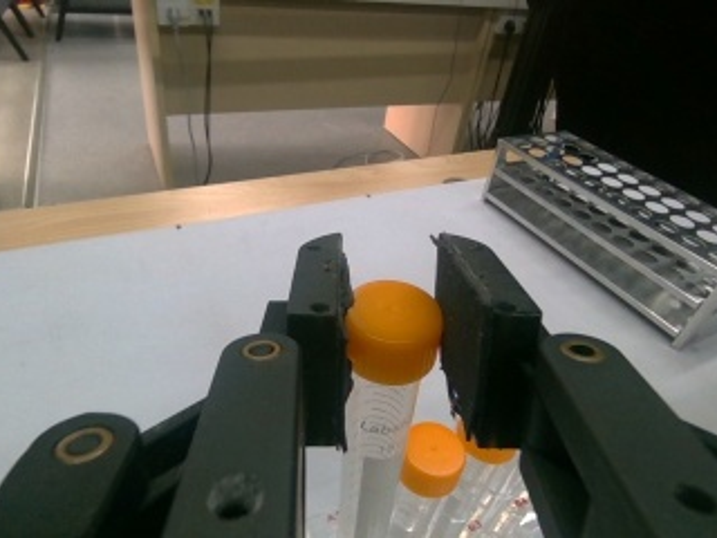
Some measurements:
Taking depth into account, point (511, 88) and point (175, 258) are 1.483 m apart.
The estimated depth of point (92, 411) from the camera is 0.278 m.
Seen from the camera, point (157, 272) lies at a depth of 0.384 m.
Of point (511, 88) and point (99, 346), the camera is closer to point (99, 346).
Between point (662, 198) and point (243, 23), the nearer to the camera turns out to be point (662, 198).
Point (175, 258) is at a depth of 0.400 m.
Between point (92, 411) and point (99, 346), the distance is 0.053 m.
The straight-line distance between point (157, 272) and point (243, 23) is 1.298 m.
